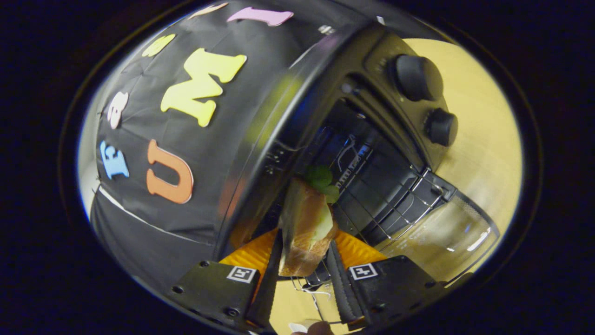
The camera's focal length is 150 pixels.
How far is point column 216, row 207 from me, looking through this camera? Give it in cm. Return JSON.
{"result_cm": 62.6}
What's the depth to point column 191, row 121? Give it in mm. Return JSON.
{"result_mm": 460}
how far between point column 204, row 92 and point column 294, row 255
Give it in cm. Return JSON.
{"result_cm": 66.1}
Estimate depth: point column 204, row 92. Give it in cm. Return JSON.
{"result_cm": 42.3}
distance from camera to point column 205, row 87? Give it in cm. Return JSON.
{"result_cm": 41.5}
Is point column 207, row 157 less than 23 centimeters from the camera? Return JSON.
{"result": false}
